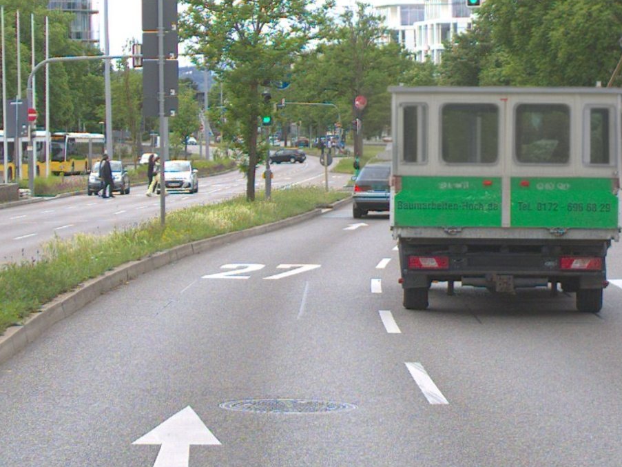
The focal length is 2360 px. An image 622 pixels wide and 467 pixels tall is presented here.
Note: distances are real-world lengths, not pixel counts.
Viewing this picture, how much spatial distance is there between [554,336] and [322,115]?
1517 inches

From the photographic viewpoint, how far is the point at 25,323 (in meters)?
18.6

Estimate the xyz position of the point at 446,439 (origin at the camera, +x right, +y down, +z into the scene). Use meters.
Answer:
(0.75, 1.12, 13.04)

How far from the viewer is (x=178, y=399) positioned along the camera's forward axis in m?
14.9

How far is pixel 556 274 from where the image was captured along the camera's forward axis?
22294 millimetres

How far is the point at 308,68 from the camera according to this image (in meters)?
62.7

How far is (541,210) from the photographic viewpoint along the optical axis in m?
21.8

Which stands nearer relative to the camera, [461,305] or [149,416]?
[149,416]

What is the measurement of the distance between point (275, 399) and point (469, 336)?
5763 millimetres

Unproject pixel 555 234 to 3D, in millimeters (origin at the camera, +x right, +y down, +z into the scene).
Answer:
(2265, 13, 21942)

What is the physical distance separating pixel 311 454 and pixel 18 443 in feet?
5.22

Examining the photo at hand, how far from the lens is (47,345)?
1871 cm

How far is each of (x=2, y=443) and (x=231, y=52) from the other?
44643 millimetres

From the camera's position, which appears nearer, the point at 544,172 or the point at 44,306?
the point at 44,306

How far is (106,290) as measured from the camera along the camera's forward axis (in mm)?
24015

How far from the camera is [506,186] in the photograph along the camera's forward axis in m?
21.9

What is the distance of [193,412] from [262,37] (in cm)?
4254

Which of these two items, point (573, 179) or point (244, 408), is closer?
point (244, 408)

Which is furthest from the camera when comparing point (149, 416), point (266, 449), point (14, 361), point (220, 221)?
point (220, 221)

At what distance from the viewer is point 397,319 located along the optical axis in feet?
73.6

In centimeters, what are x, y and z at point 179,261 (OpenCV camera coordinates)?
(-180, 39, 3225)

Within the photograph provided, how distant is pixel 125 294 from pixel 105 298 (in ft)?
6.31

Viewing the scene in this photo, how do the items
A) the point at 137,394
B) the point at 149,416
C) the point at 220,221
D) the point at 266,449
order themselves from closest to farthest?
1. the point at 266,449
2. the point at 149,416
3. the point at 137,394
4. the point at 220,221
